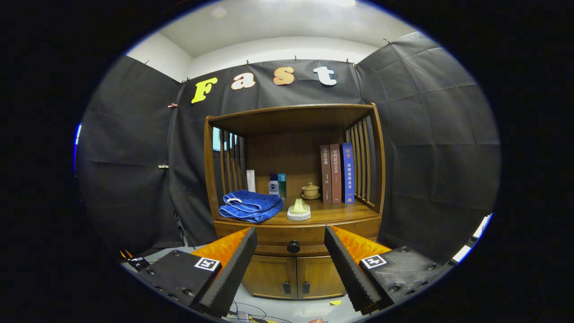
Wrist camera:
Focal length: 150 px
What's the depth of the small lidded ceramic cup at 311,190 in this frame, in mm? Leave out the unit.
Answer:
634
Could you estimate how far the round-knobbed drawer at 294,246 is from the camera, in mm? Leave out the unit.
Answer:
359
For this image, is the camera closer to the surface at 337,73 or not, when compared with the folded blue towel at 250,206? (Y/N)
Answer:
N
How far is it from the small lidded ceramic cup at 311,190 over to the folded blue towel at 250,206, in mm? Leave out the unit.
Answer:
290
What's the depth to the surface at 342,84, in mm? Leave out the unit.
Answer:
1084
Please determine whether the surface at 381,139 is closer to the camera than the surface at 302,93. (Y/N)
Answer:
Y
